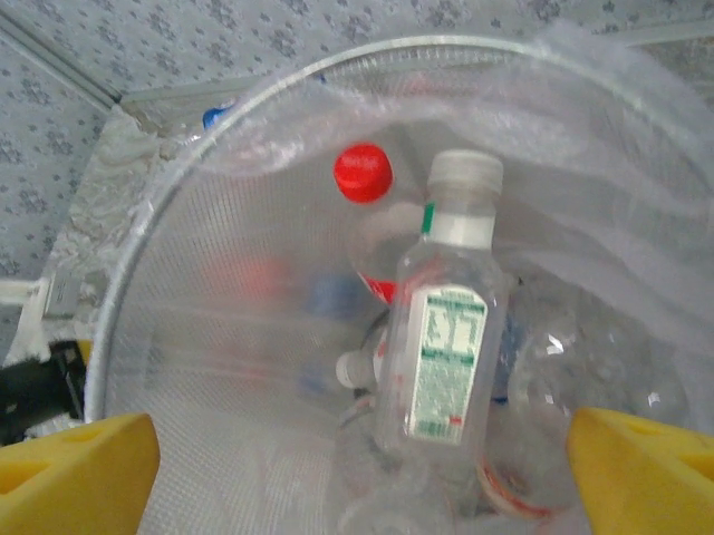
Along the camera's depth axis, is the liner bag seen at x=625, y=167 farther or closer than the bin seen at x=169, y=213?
Closer.
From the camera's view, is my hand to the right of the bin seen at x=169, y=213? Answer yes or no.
Yes.
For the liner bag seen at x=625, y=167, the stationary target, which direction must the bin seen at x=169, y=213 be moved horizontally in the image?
Right.
